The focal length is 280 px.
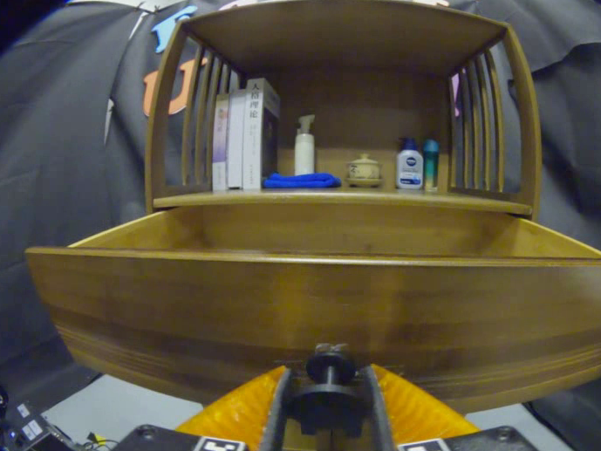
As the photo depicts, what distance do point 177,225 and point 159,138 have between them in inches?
6.19

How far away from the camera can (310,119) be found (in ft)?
2.04

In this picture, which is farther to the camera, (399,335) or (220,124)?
(220,124)

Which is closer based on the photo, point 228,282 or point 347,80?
point 228,282

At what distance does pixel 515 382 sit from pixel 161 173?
0.50 metres

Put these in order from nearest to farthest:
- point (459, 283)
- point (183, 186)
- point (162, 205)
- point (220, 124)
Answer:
point (459, 283), point (162, 205), point (183, 186), point (220, 124)

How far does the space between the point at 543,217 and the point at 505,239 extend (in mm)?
654

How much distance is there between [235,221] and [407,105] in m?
0.53

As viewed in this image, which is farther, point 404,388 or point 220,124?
point 220,124

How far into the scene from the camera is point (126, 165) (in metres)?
1.03

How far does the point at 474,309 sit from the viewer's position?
119 mm

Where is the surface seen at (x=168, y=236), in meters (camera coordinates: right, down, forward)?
(-0.171, 0.012, 0.336)

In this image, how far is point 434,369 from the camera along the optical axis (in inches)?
5.05

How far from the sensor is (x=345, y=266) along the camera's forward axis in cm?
12.7

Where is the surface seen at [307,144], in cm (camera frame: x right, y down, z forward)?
(1.1, -21.4, 62.1)

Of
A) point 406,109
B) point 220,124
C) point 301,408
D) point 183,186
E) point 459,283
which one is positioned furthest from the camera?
point 406,109

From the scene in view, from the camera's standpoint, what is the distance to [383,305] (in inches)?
4.99

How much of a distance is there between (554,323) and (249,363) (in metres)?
0.20

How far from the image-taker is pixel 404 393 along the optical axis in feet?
0.30

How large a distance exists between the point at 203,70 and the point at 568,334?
2.321 feet

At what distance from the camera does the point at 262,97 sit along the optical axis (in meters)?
0.51

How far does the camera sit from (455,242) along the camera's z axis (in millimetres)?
367

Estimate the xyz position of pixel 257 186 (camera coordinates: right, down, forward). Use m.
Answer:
(-0.084, -0.089, 0.543)
